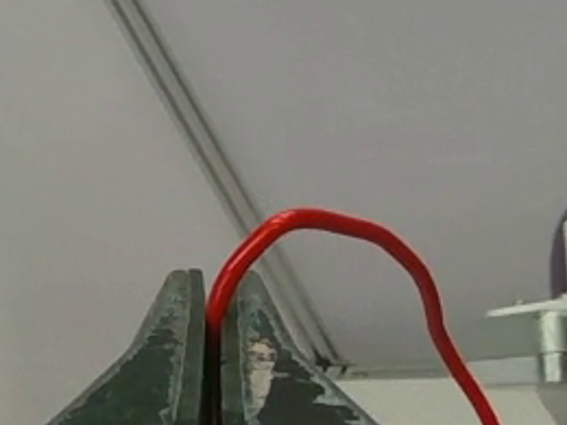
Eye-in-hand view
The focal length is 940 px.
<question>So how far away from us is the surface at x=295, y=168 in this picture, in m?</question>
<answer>1.115</answer>
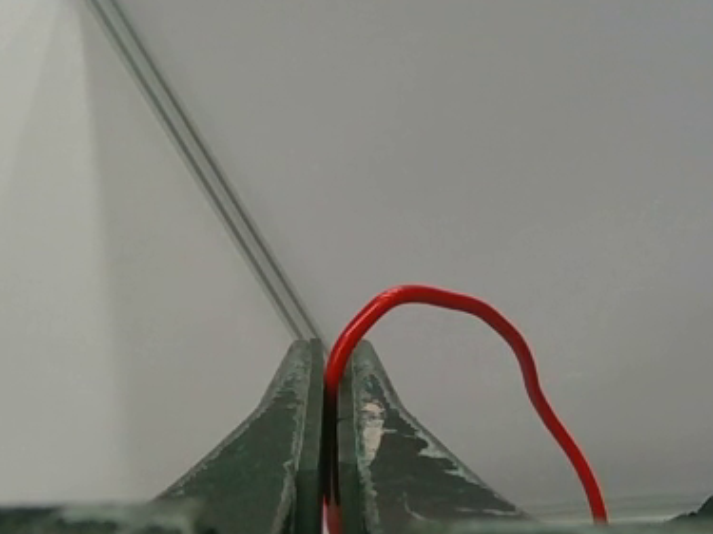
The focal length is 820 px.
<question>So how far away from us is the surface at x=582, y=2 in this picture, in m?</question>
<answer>0.811</answer>
